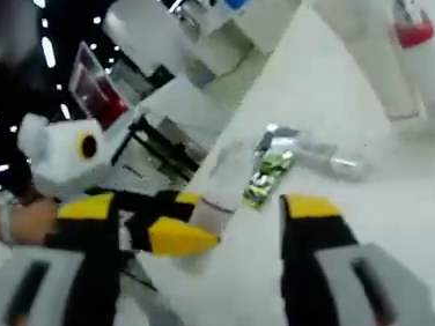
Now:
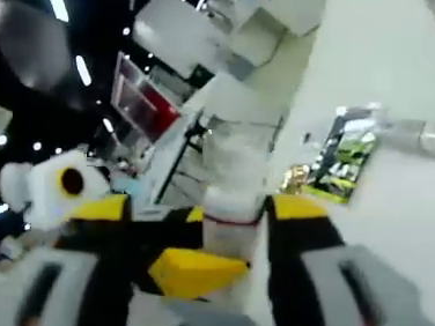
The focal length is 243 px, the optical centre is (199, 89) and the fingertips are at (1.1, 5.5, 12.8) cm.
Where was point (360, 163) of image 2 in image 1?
[277, 175]
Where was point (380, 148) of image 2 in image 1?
[296, 165]
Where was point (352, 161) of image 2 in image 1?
[270, 172]
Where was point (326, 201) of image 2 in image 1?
[243, 205]
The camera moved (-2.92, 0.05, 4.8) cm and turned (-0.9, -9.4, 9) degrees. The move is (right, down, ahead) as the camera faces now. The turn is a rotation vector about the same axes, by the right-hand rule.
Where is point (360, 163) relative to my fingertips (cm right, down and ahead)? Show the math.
Match in image 1: (277, 175)
Lens distortion: too large to triangulate
Estimated depth ≈ 26.3 cm
Right of the camera ≈ 21.7 cm
Down from the camera ≈ 10.0 cm
Offset = (right, down, depth) − fingertips = (21.7, 10.0, 26.3) − (1.1, 5.5, 12.8) = (20.6, 4.5, 13.5) cm
Would closing now pinch that exact spot? no
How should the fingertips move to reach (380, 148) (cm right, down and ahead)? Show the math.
Match in image 1: (296, 165)
Lens distortion: too large to triangulate
Estimated depth ≈ 24.7 cm
Right of the camera ≈ 23.8 cm
Down from the camera ≈ 7.8 cm
Offset = (right, down, depth) − fingertips = (23.8, 7.8, 24.7) − (1.1, 5.5, 12.8) = (22.7, 2.3, 11.9) cm
Would closing now pinch that exact spot? no
